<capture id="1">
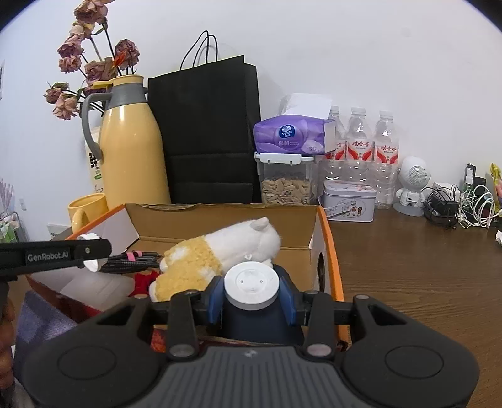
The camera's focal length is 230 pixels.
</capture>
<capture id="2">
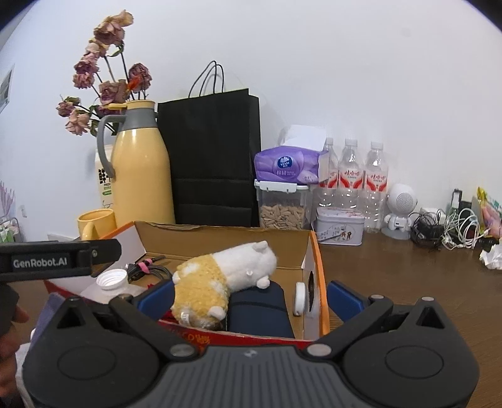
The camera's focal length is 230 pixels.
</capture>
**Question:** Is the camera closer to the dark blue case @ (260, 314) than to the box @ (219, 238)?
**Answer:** yes

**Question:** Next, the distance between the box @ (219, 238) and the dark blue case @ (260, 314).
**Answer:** 180 millimetres

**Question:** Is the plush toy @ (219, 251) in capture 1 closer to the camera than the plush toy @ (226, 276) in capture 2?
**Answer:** yes

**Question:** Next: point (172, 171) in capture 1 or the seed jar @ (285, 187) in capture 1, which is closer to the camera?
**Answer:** the seed jar @ (285, 187) in capture 1

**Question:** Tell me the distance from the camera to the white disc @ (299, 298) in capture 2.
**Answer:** 246 millimetres

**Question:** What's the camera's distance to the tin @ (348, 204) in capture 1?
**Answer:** 414 millimetres

